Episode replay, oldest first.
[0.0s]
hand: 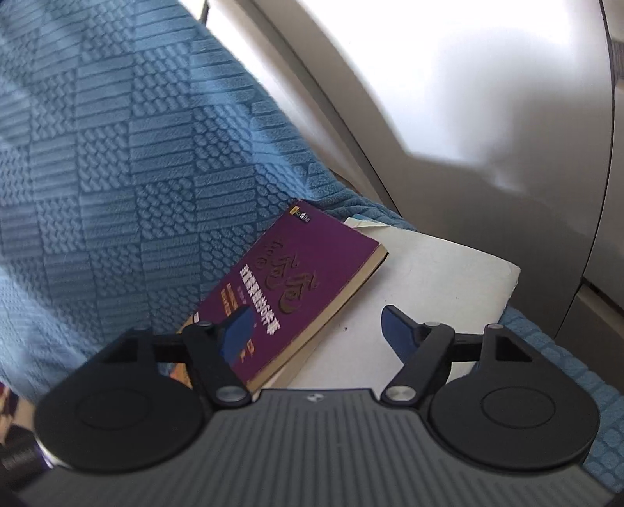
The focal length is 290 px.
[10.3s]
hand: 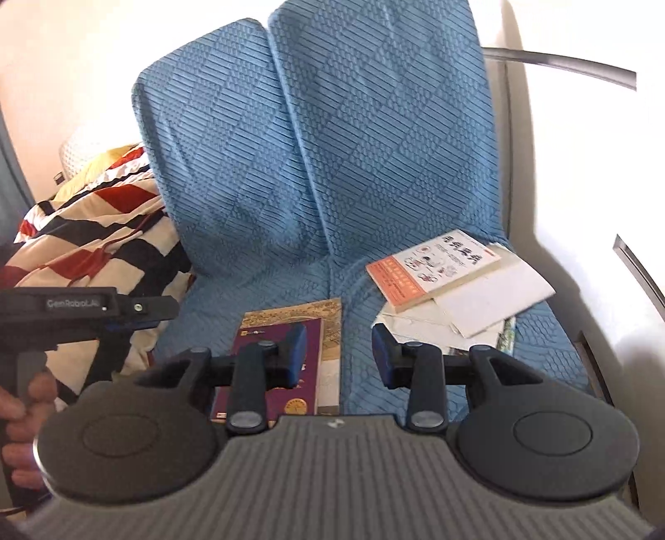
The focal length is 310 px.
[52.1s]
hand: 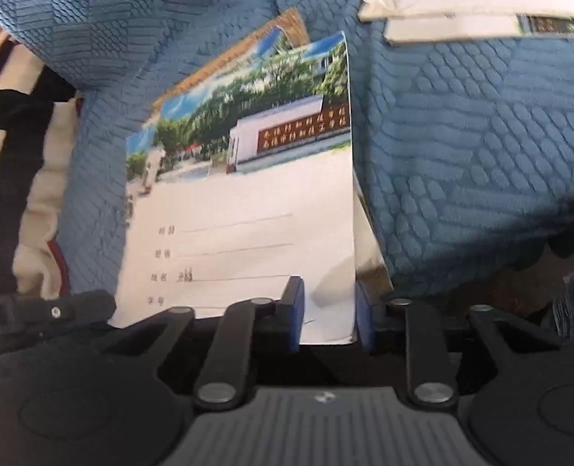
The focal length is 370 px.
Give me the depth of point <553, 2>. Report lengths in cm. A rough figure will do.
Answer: 17 cm.
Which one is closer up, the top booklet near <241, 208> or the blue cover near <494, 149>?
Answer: The blue cover.
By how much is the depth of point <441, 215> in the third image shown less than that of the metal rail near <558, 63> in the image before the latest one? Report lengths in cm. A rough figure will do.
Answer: 13 cm.
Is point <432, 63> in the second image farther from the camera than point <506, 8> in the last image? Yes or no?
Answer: Yes.
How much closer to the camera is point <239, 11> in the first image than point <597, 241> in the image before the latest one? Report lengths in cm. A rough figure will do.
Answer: 8 cm.
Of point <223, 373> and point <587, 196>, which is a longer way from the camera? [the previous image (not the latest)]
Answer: Point <587, 196>.
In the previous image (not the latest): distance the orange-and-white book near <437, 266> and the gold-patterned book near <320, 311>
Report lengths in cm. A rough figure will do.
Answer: 21 cm.
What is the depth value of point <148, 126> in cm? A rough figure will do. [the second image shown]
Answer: 53 cm.
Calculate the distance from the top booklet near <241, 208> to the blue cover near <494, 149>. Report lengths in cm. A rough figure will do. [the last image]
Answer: 16 cm.
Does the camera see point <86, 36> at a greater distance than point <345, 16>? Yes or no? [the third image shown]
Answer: Yes.
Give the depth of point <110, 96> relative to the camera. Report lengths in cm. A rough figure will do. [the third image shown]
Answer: 45 cm.
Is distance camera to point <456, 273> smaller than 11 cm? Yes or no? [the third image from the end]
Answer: No.
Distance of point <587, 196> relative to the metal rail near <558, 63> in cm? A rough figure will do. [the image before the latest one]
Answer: 22 cm.
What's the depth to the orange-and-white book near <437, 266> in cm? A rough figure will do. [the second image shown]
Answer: 50 cm.
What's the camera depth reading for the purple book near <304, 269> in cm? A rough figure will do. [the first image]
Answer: 22 cm.
